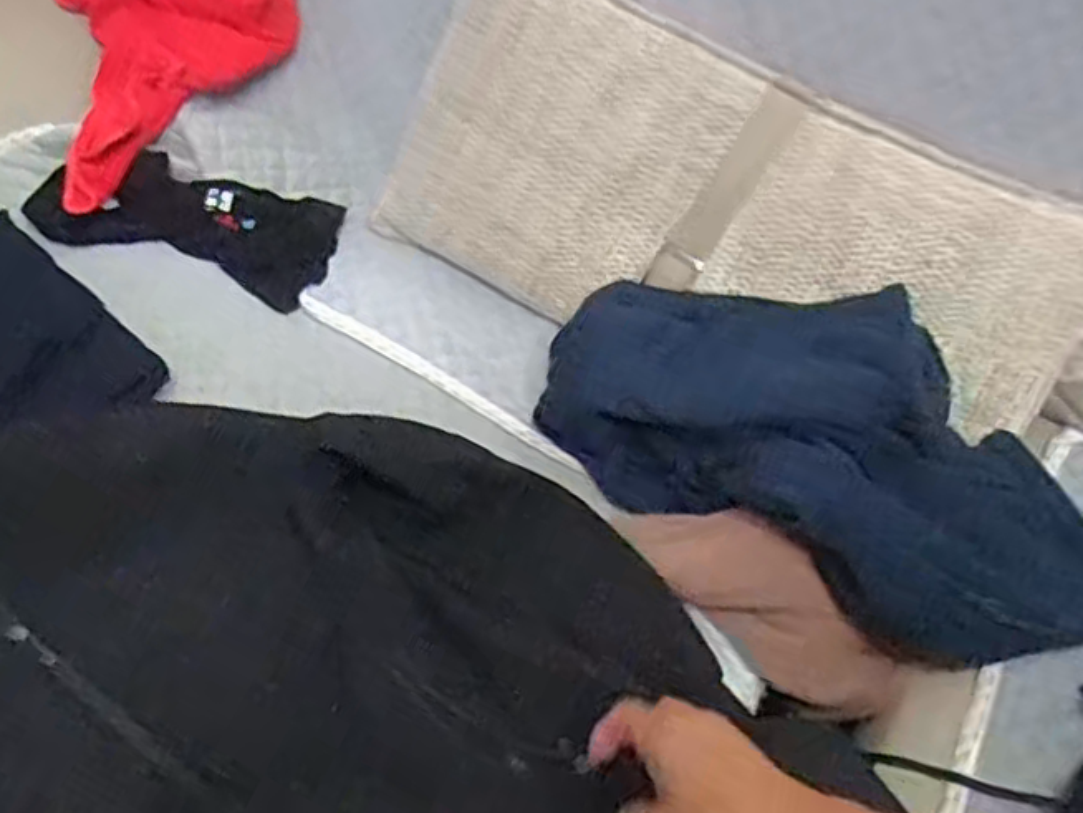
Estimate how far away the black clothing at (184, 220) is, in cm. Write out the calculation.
Edges: (46, 178), (328, 264)
Actual size ≈ 29.4 cm
Size in pixels = √((328 - 46)² + (264 - 178)²) = 295 px
Focal length ≈ 980 px
Depth = focal length × actual size / size in pixels = 980 × 29.4 / 295 = 97.7 cm
